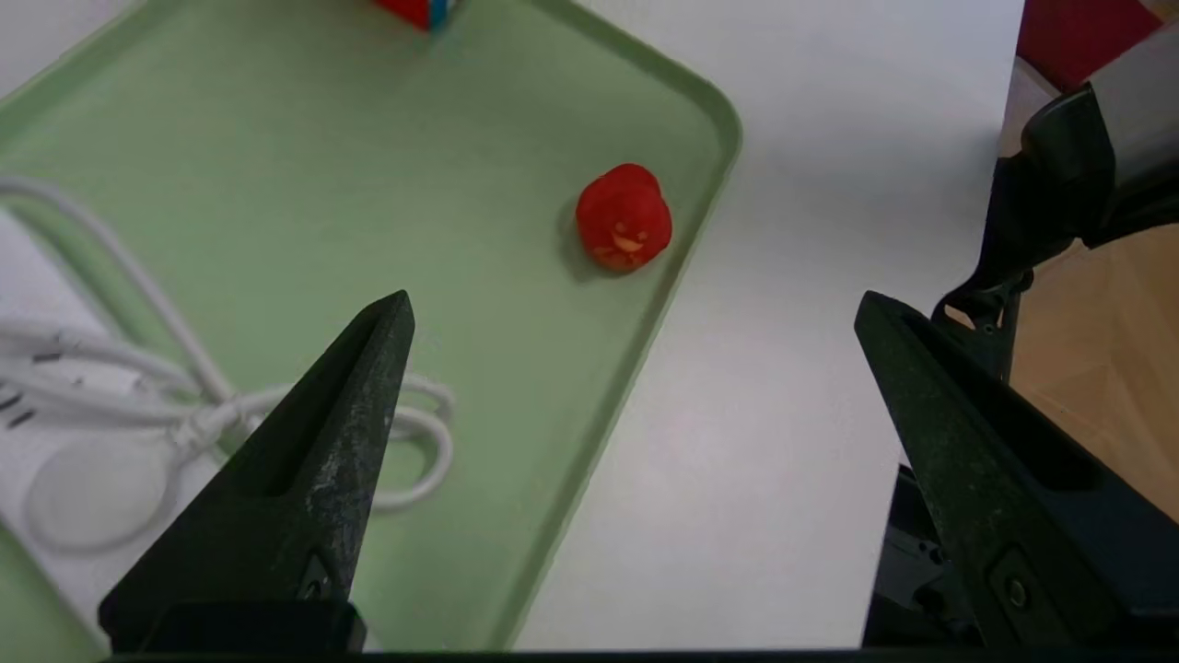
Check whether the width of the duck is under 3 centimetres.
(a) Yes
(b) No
(b)
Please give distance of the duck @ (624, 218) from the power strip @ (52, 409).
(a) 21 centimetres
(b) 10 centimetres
(a)
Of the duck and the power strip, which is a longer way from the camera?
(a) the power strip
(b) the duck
(b)
